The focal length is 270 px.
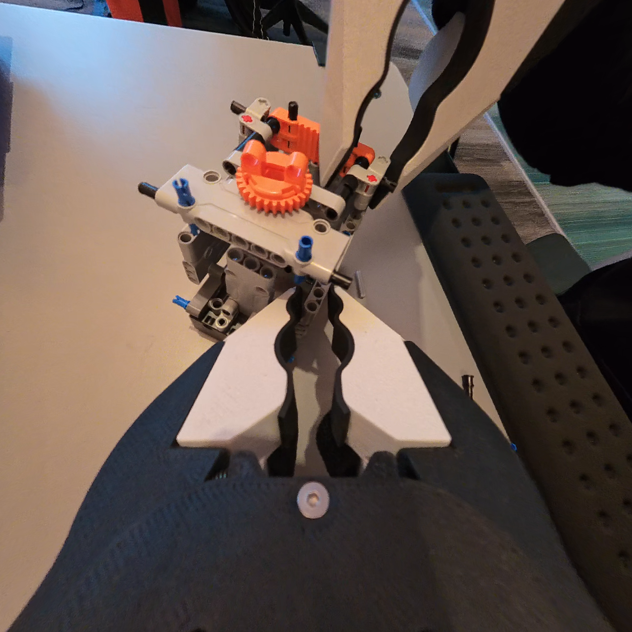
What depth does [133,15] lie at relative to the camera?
124.8 cm

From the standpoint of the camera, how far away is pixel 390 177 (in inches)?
5.06

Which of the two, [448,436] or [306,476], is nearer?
[448,436]

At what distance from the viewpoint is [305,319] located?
0.145 m

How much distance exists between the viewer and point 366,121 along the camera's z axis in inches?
12.05

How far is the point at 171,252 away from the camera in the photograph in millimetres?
196

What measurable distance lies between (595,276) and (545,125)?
0.602 ft

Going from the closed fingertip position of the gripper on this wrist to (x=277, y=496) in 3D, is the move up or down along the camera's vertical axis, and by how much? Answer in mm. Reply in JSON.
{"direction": "down", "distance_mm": 49}

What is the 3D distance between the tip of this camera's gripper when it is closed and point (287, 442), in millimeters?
97

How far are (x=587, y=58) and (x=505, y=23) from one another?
0.646 ft

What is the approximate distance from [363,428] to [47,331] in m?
0.199

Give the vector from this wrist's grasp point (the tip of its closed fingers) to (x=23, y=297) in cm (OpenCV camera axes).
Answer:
(-18.1, 0.4, 1.2)

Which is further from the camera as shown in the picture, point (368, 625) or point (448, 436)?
point (448, 436)

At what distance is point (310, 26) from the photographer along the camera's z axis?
1632mm

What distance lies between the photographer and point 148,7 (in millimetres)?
990

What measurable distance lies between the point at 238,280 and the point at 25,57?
32.2cm

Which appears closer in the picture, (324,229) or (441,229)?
(324,229)

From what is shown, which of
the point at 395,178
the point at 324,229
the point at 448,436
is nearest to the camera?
the point at 448,436

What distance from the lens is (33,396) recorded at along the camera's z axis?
147 mm

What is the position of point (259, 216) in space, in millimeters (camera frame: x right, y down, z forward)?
(-22, -38, 101)

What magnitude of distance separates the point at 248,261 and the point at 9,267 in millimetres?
173

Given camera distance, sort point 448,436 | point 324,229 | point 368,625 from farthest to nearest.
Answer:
point 324,229 → point 448,436 → point 368,625

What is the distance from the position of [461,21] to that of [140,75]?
29.4 centimetres

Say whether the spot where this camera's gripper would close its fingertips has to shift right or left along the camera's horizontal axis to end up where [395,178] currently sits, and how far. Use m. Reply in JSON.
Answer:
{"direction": "right", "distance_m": 0.038}

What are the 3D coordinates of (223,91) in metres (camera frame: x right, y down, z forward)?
(-0.096, -0.231, 0.273)

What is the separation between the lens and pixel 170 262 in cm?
19.3

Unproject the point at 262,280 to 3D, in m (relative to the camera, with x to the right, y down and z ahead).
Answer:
(-0.024, -0.016, 0.120)
